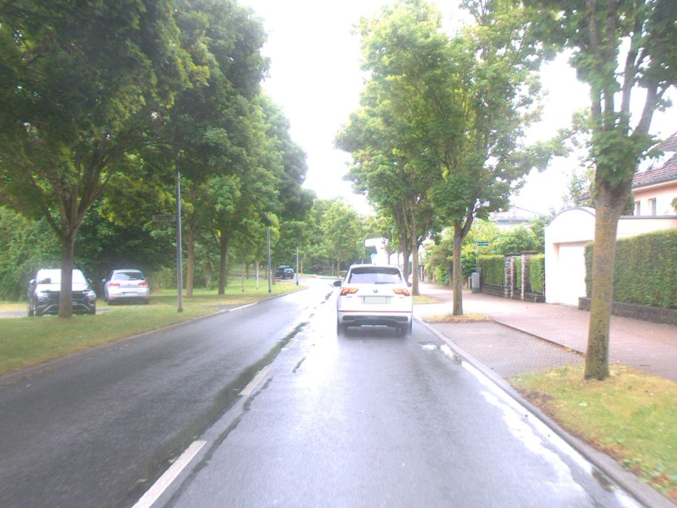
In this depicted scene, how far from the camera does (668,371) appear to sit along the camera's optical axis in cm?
1167

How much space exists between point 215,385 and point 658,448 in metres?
6.20

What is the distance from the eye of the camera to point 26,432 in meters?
8.29

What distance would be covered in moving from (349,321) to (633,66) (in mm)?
10561

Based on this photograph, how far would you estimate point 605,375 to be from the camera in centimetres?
1062

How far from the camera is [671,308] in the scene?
67.5 ft

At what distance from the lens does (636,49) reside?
10.1m

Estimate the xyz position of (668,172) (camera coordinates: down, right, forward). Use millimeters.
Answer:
(-3568, 15102, 39412)

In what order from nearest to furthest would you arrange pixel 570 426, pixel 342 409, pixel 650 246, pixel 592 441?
pixel 592 441, pixel 570 426, pixel 342 409, pixel 650 246

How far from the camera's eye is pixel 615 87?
33.7ft

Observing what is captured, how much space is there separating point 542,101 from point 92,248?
2311 cm

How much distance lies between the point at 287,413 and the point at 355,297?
35.4ft

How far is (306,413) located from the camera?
29.9 ft

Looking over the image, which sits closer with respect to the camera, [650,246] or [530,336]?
[530,336]

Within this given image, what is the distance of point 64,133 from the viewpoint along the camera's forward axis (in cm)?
1796

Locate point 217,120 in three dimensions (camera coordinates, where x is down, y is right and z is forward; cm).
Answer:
(-344, -326, 2376)

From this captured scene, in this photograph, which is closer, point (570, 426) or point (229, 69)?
point (570, 426)

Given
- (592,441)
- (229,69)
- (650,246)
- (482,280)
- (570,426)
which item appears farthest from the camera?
(482,280)

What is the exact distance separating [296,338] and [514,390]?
906cm

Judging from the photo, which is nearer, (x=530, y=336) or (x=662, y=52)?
(x=662, y=52)

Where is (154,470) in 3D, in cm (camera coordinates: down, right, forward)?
(156, -139, 663)

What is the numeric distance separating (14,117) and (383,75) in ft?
40.2

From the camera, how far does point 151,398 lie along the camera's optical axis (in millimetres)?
10416
